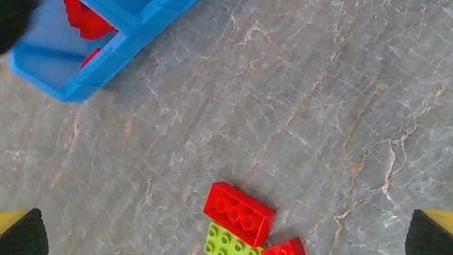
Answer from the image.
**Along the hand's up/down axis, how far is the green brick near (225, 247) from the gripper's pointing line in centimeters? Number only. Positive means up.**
-24.1

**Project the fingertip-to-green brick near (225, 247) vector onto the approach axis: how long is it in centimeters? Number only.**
20.4

